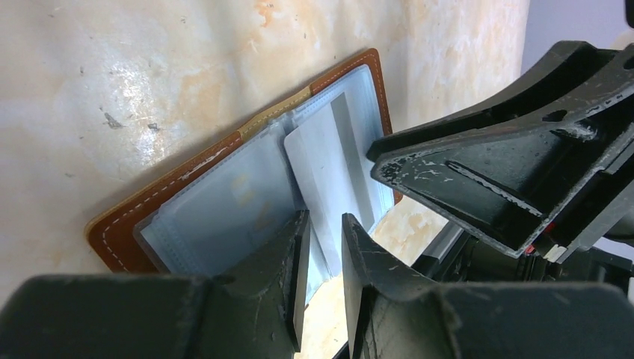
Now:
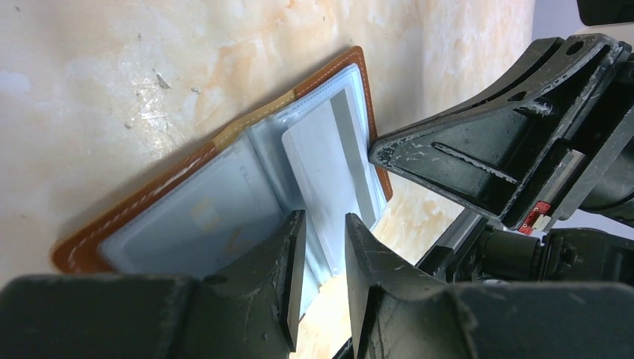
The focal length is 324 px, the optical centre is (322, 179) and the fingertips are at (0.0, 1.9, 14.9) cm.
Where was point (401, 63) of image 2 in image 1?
[390, 77]
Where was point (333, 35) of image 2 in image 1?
[315, 53]
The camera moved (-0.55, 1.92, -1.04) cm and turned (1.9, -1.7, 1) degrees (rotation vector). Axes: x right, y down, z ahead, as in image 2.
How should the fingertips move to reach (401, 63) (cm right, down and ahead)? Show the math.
Same point in image 1: (390, 77)
Lens distortion: small
Corrected for the turn = (390, 77) rotated by (-1.9, 1.7, -1) degrees = (398, 87)
Parallax in y = 87 - 63 = 24 px
Pixels from centre = 87 - 179 = -92 px
Depth = (focal length * move down - pixels from centre * move ahead) / parallax = (324 * 1.92 - (-92) * (-1.04)) / 24 = (622.08 - 95.68) / 24 = 526.4 / 24 = 21.9 cm
Right of the camera = (x - centre x) * depth / focal length = (401 - 322) * 21.9 / 324 = 5.3 cm
Down from the camera = (y - centre y) * depth / focal length = (63 - 179) * 21.9 / 324 = -7.8 cm
From the fingertips = (right, down, depth) - fingertips = (5.3, -7.8, 21.9) - (0.0, 1.9, 14.9) = (5.3, -9.7, 7.0) cm
Between the fingers? no
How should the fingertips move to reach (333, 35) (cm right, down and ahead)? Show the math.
Same point in image 1: (315, 53)
Lens distortion: small
Corrected for the turn = (315, 53) rotated by (-1.9, 1.7, -1) degrees = (323, 65)
Parallax in y = 65 - 35 = 30 px
Pixels from centre = 65 - 179 = -114 px
Depth = (focal length * move down - pixels from centre * move ahead) / parallax = (324 * 1.92 - (-114) * (-1.04)) / 30 = (622.08 - 118.56) / 30 = 503.52 / 30 = 16.8 cm
Right of the camera = (x - centre x) * depth / focal length = (333 - 322) * 16.8 / 324 = 0.6 cm
Down from the camera = (y - centre y) * depth / focal length = (35 - 179) * 16.8 / 324 = -7.5 cm
From the fingertips = (right, down, depth) - fingertips = (0.6, -7.5, 16.8) - (0.0, 1.9, 14.9) = (0.6, -9.4, 1.9) cm
Between the fingers? no
